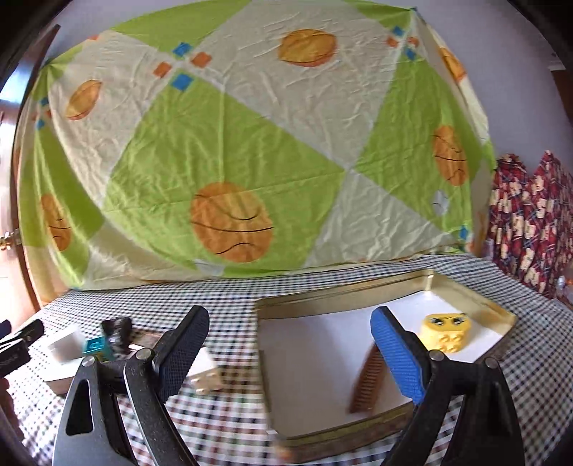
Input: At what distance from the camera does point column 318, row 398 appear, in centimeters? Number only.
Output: 17.1
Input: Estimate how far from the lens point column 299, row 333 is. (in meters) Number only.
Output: 0.268
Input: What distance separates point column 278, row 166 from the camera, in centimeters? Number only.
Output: 38.8
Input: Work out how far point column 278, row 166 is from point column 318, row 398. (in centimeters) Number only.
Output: 36.5
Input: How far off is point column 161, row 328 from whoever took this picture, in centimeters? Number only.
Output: 29.2
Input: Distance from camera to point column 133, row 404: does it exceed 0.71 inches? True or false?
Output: true
